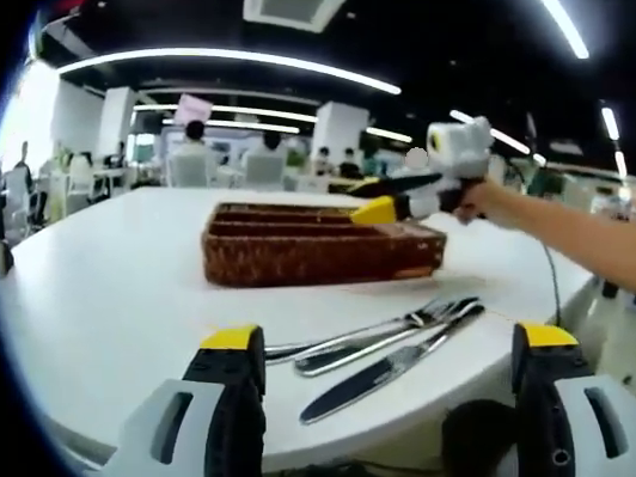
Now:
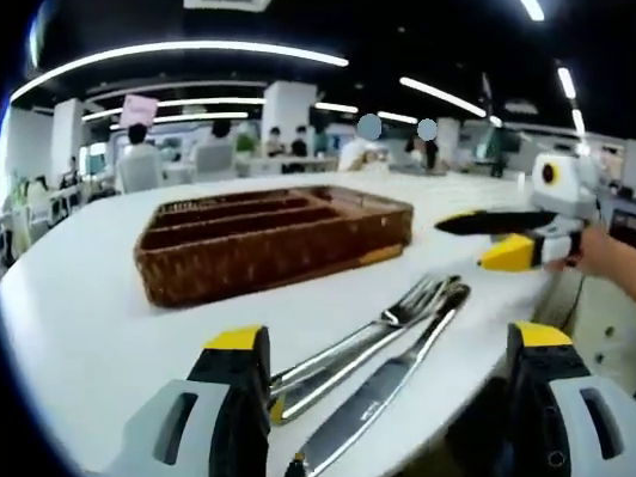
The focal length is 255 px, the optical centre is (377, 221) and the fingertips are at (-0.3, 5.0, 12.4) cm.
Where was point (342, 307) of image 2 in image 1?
[373, 306]
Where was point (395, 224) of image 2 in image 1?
[428, 248]
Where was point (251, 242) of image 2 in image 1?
[307, 245]
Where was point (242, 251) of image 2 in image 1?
[297, 251]
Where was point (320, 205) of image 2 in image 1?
[367, 224]
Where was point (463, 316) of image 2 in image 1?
[475, 326]
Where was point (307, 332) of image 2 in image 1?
[341, 320]
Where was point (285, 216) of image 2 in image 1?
[335, 229]
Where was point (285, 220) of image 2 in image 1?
[335, 232]
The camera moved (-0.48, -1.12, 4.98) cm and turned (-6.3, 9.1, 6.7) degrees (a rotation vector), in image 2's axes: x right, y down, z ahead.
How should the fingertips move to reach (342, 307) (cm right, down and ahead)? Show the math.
In image 1: (373, 306)
Lens distortion: small
Without the rotation = (373, 306) rotated by (6.3, -9.1, -6.7) degrees = (341, 279)
Shift in y = 279 − 307 = -28 px
Pixels from centre = 279 − 221 = 58 px
Depth = (focal length × move down − pixels from centre × move ahead) ÷ shift = (255 × (-1.12) − 58 × 4.98) ÷ (-28) = (-285.6 − 288.84) ÷ (-28) = -574.44 ÷ (-28) = 20.5 cm
Right of the camera ≈ -3.0 cm
Down from the camera ≈ 7.2 cm
From the fingertips = (right, down, depth) − fingertips = (-3.0, 7.2, 20.5) − (-0.3, 5.0, 12.4) = (-2.7, 2.2, 8.1) cm
Would the fingertips close on that exact spot? no
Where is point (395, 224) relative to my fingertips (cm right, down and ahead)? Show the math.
In image 1: (428, 248)
Lens distortion: small
Without the rotation = (428, 248) rotated by (6.3, -9.1, -6.7) degrees = (388, 216)
Shift in y = 216 − 224 = -8 px, too small to triangulate
Depth ≈ 33.1 cm
Right of the camera = (x − centre x) × depth ÷ focal length = (395 − 377) × 33.1 ÷ 255 = 2.3 cm
Down from the camera = (y − centre y) × depth ÷ focal length = (224 − 221) × 33.1 ÷ 255 = 0.4 cm
From the fingertips = (right, down, depth) − fingertips = (2.3, 0.4, 33.1) − (-0.3, 5.0, 12.4) = (2.6, -4.6, 20.7) cm
Would the fingertips close on that exact spot? no
